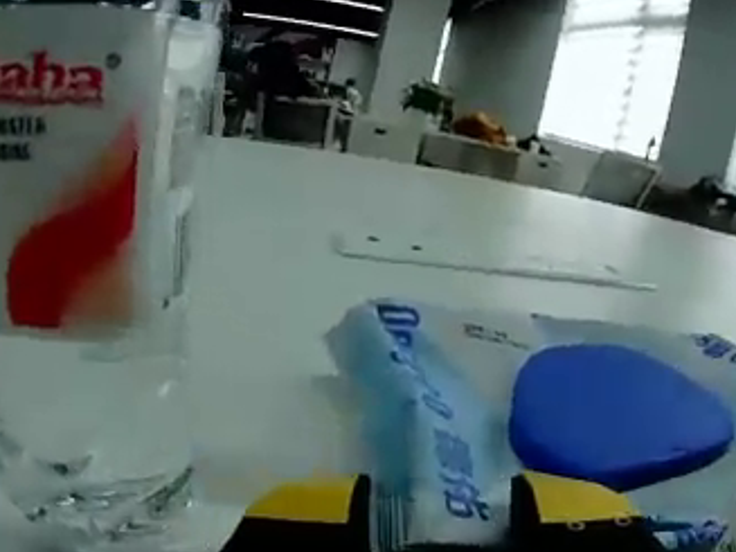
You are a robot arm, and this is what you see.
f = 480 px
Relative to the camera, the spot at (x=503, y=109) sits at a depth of 5225 millimeters.
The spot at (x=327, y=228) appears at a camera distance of 387 millimeters.
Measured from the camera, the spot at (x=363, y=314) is 178 millimeters away.
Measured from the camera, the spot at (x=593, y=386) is 170 millimeters away.
